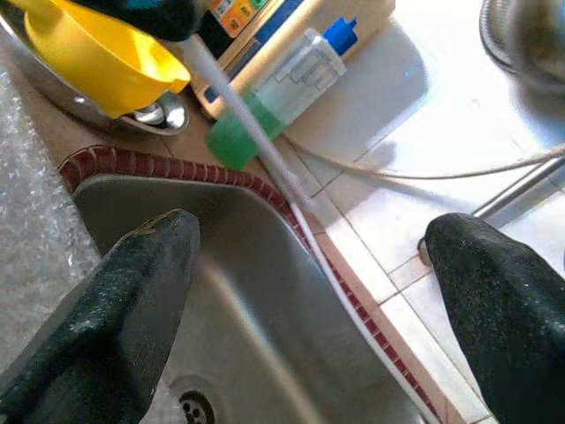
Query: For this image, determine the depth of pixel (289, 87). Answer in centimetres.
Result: 37.7 centimetres
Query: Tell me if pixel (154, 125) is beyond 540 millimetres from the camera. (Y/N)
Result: N
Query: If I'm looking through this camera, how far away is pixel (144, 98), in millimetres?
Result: 274 millimetres
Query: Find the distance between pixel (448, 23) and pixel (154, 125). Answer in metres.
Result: 0.433 metres
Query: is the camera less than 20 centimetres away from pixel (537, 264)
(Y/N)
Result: Y
